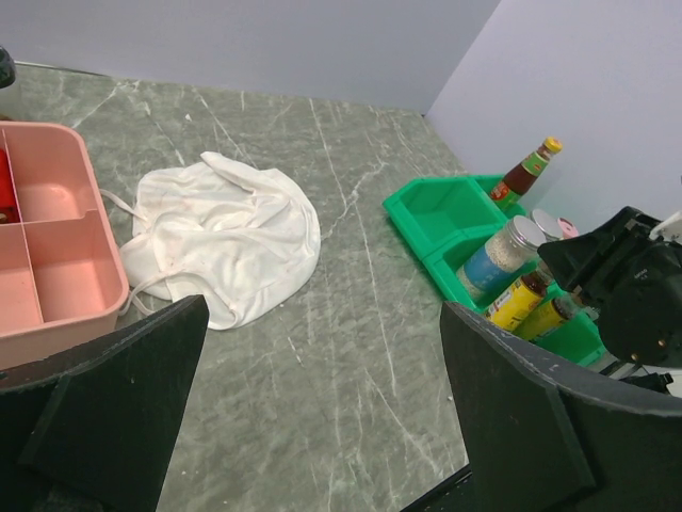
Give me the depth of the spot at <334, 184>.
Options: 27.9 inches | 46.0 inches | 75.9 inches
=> 27.9 inches
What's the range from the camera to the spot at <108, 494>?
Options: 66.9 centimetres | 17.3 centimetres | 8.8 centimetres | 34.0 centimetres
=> 8.8 centimetres
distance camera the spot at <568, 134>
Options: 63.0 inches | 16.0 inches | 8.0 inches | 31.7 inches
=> 31.7 inches
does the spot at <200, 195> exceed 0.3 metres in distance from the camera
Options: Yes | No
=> Yes
